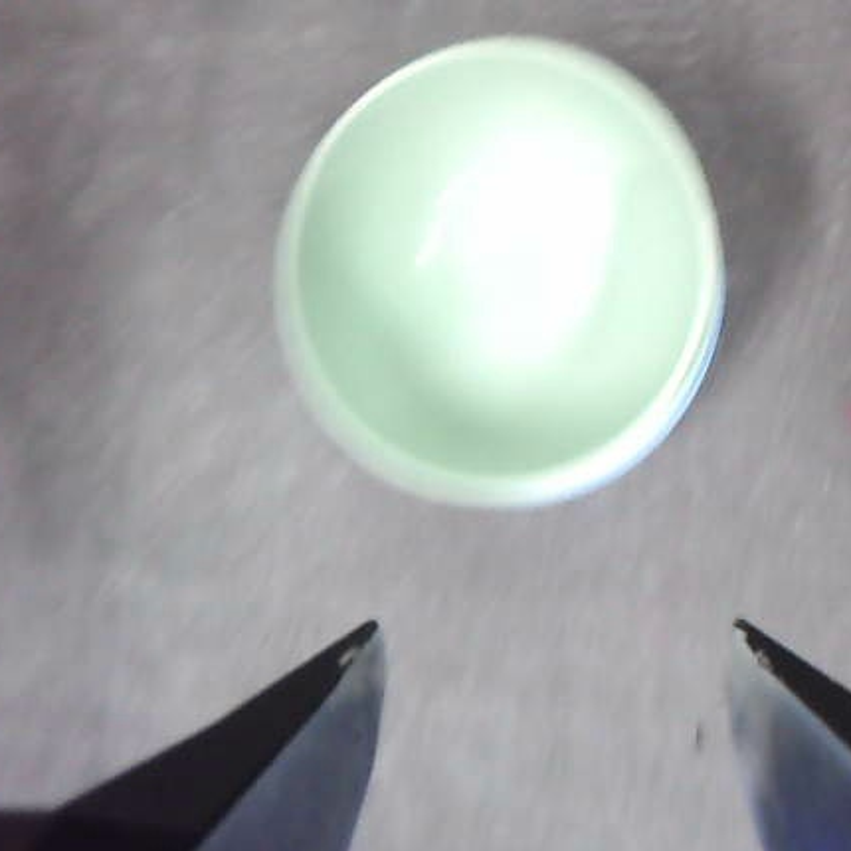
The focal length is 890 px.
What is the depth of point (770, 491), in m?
0.33
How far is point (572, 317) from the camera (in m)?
0.34
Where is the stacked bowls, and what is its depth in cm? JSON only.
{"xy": [505, 270], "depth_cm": 33.3}
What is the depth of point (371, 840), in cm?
35.4
